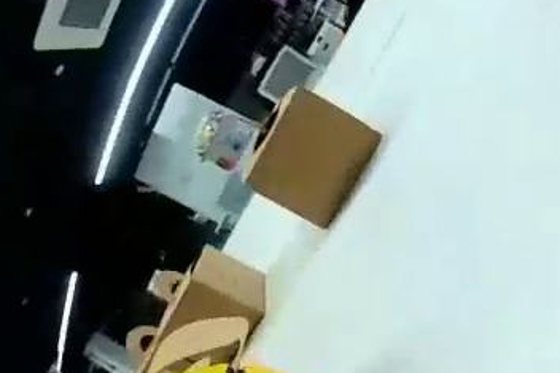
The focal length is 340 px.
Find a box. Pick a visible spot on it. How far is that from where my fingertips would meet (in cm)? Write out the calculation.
Where the fingertips would meet: pixel (262, 346), depth ≈ 12.8 cm
Box: pixel (314, 152), depth ≈ 26.1 cm
Forward = object depth - fingertip depth = 26.1 - 12.8 = 13.3 cm
Right of the fingertips ≈ 5.2 cm
Down from the fingertips ≈ -10.1 cm
Straight-line distance = √(forward² + right² + down²) = √(13.3² + 5.2² + (-10.1)²) = 17.5 cm
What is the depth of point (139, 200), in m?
5.418
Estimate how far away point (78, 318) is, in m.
5.129
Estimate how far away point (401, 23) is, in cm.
33.5
